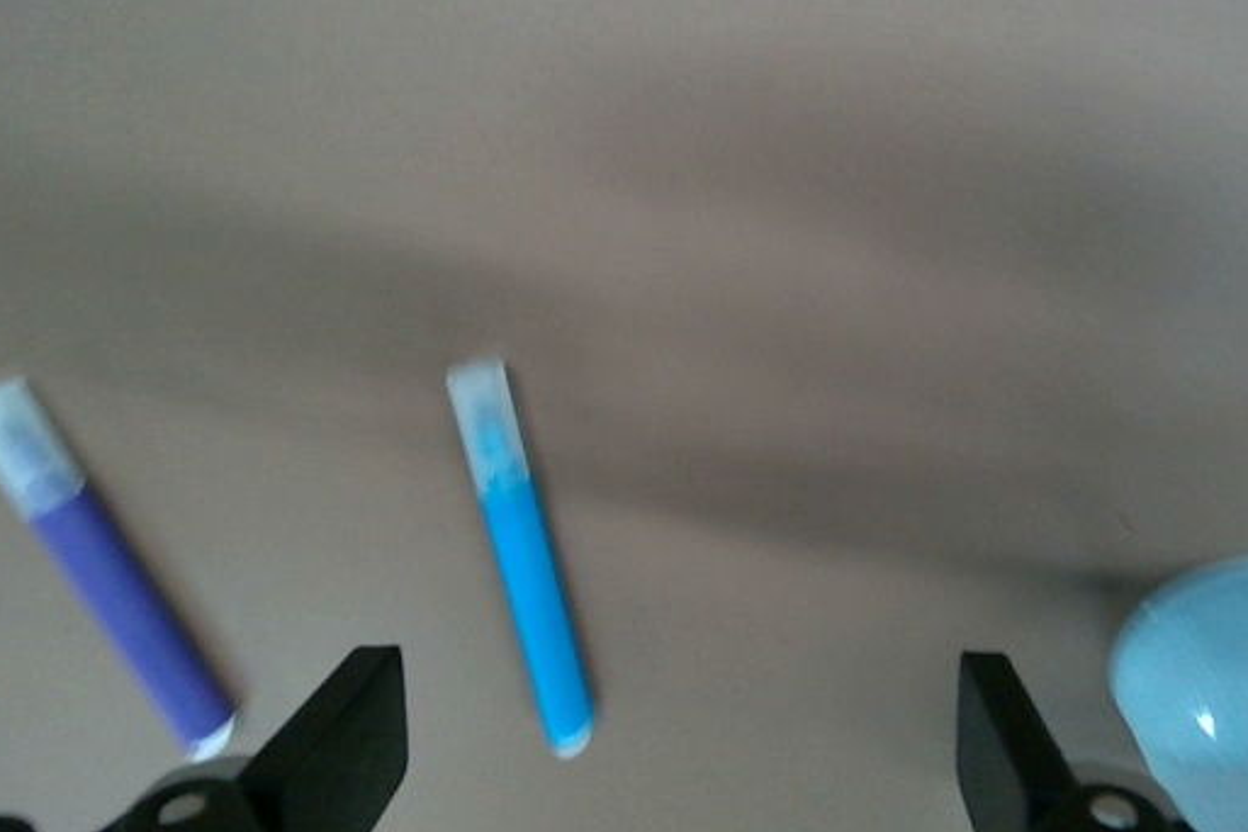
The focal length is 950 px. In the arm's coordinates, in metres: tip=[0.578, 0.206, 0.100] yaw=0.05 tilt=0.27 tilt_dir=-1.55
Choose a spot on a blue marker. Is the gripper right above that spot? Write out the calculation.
Blue marker: pixel (475, 388)
Where the gripper would land: (713, 409)
Gap right in the image: about -0.064 m
Gap up in the image: about 0.008 m
Image right, in the arm's axes = (cos(yaw), sin(yaw)) = (cos(0.05), sin(0.05)) = (0.999, 0.050)
Image up, in the arm's axes = (-sin(yaw), cos(yaw)) = (-0.050, 0.999)
Move = gap right * image right + gap up * image up = -0.064 * (0.999, 0.050) + 0.008 * (-0.050, 0.999) = (-0.064, 0.005) m
New position = tip + move = (0.578, 0.206) + (-0.064, 0.005) = (0.514, 0.211) m
Distance to move = sqrt((-0.064)^2 + 0.005^2) = 0.064 m
Lined up (within 0.02 m)? 0.064 >= 0.02, so no
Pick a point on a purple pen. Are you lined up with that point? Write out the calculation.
Purple pen: pixel (27, 461)
Where the gripper would land: (713, 409)
Gap right in the image: about -0.190 m
Gap up in the image: about -0.011 m
Image right, in the arm's axes = (cos(yaw), sin(yaw)) = (cos(0.05), sin(0.05)) = (0.999, 0.050)
Image up, in the arm's axes = (-sin(yaw), cos(yaw)) = (-0.050, 0.999)
Move = gap right * image right + gap up * image up = -0.190 * (0.999, 0.050) + (-0.011) * (-0.050, 0.999) = (-0.189, -0.020) m
New position = tip + move = (0.578, 0.206) + (-0.189, -0.020) = (0.389, 0.186) m
Distance to move = sqrt((-0.189)^2 + (-0.020)^2) = 0.190 m
Lined up (within 0.02 m)? 0.190 >= 0.02, so no
